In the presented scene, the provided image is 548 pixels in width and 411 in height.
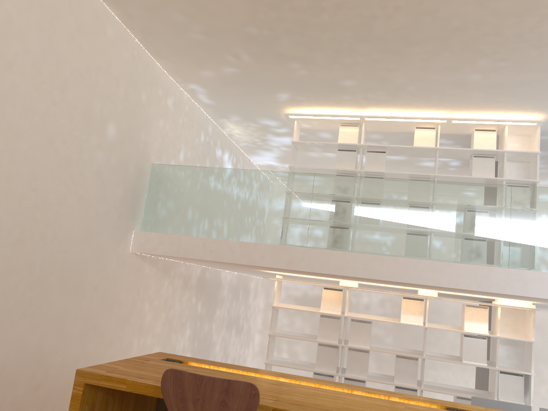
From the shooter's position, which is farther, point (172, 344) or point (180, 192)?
point (172, 344)

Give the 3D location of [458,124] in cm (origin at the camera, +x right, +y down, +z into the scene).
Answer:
(219, -96, 563)

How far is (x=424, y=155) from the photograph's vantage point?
589cm

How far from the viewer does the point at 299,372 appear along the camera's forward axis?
9496mm

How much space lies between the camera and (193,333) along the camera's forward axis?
22.1 feet

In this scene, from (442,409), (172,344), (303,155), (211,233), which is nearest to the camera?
(442,409)

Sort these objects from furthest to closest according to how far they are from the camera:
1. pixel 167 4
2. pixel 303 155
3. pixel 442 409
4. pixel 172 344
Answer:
pixel 303 155, pixel 172 344, pixel 167 4, pixel 442 409

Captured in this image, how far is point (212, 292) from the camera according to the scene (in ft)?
24.0

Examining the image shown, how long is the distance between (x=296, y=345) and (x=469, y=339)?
4.91m

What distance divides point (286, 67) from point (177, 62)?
3.93ft

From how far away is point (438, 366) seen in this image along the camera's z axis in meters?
8.92

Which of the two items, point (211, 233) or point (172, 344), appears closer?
point (211, 233)

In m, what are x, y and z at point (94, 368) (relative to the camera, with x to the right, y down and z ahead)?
(-0.77, 0.71, 2.05)

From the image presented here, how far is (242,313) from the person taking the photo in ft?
29.2

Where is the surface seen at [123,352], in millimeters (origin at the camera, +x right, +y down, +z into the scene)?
(-1582, 1548, 4984)

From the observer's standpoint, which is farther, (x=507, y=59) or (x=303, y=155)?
(x=303, y=155)

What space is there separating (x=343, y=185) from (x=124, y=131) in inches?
87.6

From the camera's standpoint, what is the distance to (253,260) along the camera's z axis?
4.63m

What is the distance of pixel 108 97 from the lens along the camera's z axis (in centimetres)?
440

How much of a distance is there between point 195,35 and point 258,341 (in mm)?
6868

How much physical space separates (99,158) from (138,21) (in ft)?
4.40

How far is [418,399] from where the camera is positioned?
2271 millimetres

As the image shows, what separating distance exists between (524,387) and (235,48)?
471 cm
